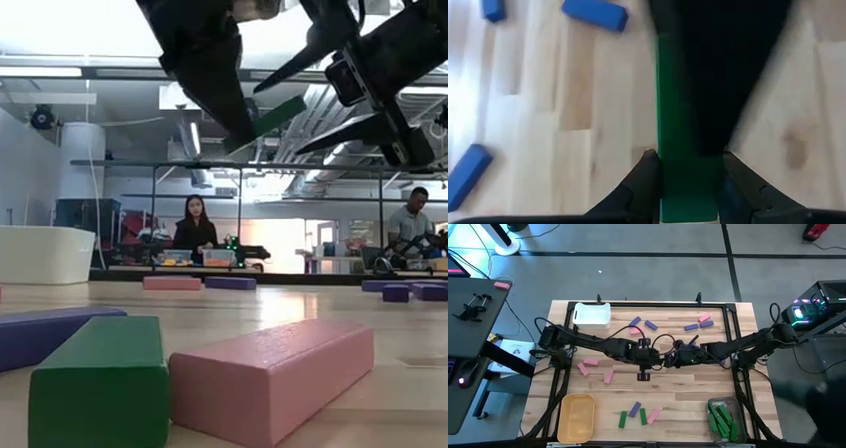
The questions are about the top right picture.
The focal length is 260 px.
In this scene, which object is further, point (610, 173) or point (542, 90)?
point (542, 90)

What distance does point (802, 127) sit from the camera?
8.83 inches

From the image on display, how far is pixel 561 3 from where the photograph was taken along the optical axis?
319mm

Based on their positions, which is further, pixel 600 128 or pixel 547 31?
pixel 547 31

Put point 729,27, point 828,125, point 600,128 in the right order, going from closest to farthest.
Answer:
point 729,27 < point 828,125 < point 600,128

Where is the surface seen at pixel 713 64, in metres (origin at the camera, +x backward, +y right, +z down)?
(-0.086, 0.022, -0.016)

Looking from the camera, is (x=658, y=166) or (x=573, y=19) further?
(x=573, y=19)

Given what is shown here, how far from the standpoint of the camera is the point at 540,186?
0.28m

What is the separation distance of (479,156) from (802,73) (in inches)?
13.38

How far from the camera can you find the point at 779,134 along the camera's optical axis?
22.8 cm

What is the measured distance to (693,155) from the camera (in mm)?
93

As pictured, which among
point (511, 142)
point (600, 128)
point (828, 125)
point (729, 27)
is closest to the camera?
point (729, 27)

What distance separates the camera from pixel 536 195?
0.907ft

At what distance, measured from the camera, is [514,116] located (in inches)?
11.94

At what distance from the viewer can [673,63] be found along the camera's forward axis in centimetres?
9.2

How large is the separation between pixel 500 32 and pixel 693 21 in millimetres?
324

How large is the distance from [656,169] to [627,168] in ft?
0.58

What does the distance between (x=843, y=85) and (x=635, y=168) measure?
230 millimetres

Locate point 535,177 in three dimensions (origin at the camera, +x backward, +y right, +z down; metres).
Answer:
(-0.281, -0.119, 0.071)

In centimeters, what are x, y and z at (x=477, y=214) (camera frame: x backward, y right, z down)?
(-28.9, -18.6, 11.3)

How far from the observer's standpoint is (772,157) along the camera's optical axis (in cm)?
22.6

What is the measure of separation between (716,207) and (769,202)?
0.03 metres

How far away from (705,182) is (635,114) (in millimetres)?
179
